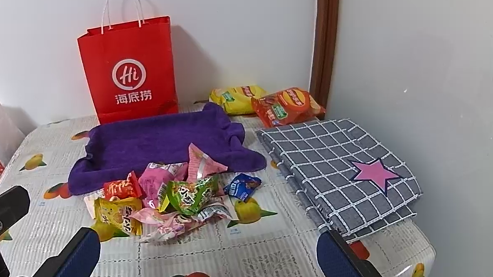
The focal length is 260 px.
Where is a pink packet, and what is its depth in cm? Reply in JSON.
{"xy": [200, 167], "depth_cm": 44.4}
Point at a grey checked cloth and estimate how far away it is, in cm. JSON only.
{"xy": [315, 152], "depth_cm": 50.9}
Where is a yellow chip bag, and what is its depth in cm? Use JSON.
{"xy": [235, 99], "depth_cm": 69.1}
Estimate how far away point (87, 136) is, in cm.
65.7
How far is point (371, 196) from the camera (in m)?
0.380
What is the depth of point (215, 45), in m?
0.707
